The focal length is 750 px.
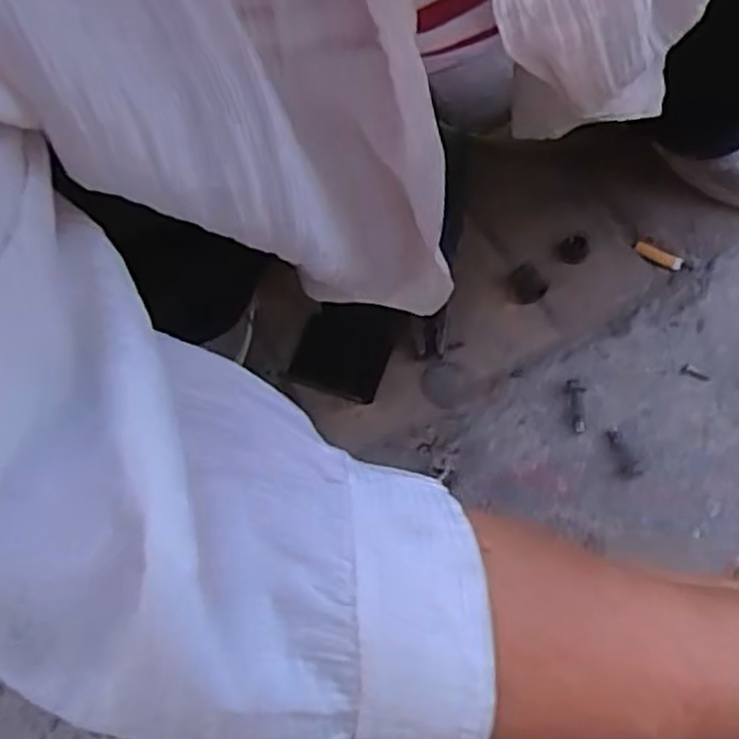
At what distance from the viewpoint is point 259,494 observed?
0.595 ft

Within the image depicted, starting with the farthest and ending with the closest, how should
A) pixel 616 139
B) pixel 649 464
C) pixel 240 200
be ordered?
pixel 616 139
pixel 649 464
pixel 240 200

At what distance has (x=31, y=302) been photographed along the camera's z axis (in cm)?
17.5

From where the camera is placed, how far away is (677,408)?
0.53 m

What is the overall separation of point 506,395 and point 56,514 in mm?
410

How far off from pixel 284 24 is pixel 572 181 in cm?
48.3

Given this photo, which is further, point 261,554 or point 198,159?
point 198,159

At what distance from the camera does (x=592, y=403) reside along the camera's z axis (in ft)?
1.75

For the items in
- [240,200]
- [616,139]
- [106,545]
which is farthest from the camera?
[616,139]

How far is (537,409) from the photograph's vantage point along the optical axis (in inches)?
21.03

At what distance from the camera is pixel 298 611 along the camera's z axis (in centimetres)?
17.1

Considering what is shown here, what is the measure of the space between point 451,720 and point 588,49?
0.20 m

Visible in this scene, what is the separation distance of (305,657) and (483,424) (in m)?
0.38

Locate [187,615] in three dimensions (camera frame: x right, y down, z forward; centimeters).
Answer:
(-3.9, 5.2, 16.0)

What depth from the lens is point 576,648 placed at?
178 millimetres

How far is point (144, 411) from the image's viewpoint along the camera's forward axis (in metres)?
0.18

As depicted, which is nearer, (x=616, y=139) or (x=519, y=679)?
(x=519, y=679)

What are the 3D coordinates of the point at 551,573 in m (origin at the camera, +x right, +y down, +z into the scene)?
(0.046, 0.051, 0.189)

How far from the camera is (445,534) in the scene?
0.19 meters

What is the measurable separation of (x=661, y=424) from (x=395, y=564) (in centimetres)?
39.8

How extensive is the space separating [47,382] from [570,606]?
0.446ft

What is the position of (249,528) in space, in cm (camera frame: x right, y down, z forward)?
(-2.8, 3.7, 17.4)

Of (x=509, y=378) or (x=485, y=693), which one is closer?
(x=485, y=693)
